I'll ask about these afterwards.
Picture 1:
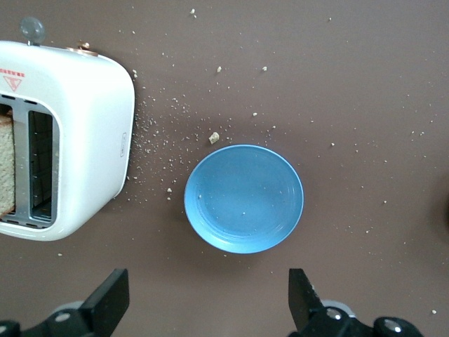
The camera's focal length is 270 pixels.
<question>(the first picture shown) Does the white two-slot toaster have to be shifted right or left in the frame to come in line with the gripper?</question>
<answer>Right</answer>
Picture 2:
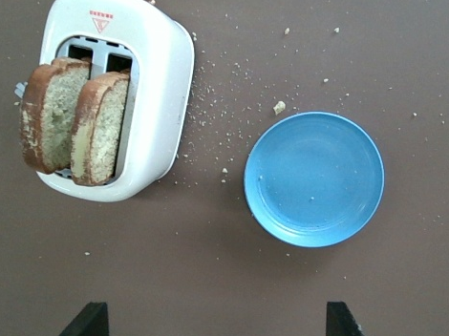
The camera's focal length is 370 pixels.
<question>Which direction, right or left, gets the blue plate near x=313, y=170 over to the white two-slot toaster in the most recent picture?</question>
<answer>Left</answer>
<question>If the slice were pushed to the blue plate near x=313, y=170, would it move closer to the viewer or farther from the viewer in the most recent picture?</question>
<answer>Farther</answer>
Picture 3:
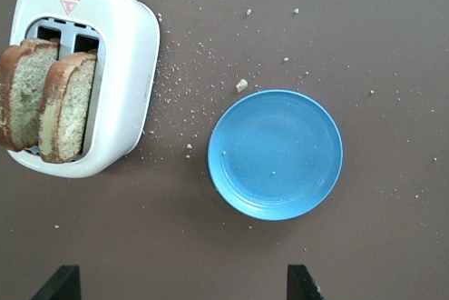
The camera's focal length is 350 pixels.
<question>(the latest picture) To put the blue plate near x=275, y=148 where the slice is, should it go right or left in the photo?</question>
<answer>Left</answer>
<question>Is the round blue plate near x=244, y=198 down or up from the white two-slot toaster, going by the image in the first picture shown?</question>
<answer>Down</answer>
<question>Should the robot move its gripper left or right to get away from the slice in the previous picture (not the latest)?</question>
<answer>Right</answer>
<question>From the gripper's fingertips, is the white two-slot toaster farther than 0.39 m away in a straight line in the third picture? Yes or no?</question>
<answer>No</answer>
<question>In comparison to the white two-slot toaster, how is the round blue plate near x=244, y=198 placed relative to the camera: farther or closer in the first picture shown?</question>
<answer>Farther</answer>
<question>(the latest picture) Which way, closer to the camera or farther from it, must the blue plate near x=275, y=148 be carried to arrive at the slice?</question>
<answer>Closer</answer>
